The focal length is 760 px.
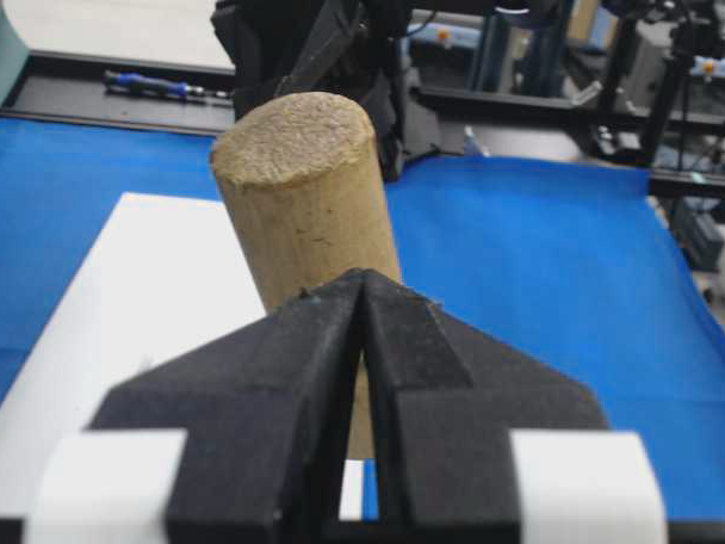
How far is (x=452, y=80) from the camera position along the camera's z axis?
262.8 centimetres

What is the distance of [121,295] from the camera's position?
0.58 metres

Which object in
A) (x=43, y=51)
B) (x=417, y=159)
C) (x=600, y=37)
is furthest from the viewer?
(x=600, y=37)

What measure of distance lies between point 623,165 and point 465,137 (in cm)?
18.8

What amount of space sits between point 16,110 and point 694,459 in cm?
86.3

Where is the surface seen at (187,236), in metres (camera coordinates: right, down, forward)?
(-0.151, -0.030, 0.655)

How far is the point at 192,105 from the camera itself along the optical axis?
2.903 feet

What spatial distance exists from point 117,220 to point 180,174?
0.334ft

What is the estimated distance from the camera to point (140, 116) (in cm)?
84.4

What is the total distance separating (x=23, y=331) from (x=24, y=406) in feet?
1.60

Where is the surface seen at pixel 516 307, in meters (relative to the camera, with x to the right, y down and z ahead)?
(0.127, 0.029, 0.626)

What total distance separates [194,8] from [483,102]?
2.39 meters

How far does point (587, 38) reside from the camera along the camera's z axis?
3360mm

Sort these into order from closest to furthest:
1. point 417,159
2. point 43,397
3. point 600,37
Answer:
point 43,397, point 417,159, point 600,37

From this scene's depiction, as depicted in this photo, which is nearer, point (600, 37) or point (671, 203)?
point (671, 203)

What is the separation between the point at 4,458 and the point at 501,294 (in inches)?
22.53

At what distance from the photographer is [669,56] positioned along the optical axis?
0.84 metres

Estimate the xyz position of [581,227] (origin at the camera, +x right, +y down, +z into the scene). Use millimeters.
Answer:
(214, -44, 746)

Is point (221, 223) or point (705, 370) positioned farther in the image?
point (221, 223)

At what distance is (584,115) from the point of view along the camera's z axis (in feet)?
3.08

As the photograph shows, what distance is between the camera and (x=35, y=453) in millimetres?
94

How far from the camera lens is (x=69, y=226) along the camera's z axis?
652mm

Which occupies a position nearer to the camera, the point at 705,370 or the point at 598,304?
the point at 705,370
